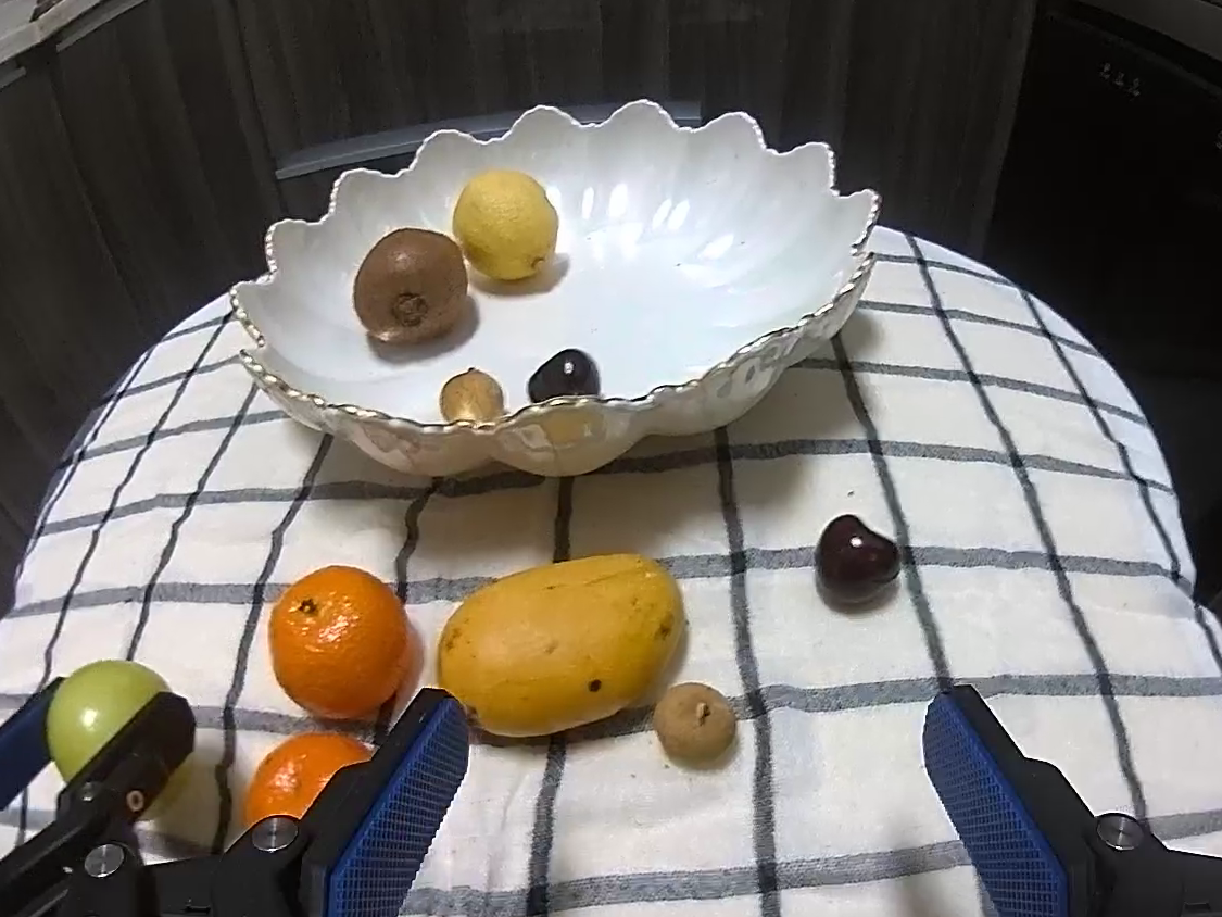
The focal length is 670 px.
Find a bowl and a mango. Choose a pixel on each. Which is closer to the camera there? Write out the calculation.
Bowl: at (712, 260), depth ≈ 33.7 cm
Mango: at (554, 647), depth ≈ 17.2 cm
Comparison: 17.2 < 33.7
Closer: mango
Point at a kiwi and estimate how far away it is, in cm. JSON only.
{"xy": [410, 289], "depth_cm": 26.5}
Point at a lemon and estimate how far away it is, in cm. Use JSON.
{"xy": [506, 221], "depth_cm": 29.3}
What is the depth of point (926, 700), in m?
0.195
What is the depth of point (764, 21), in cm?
63.3
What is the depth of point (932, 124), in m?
0.733
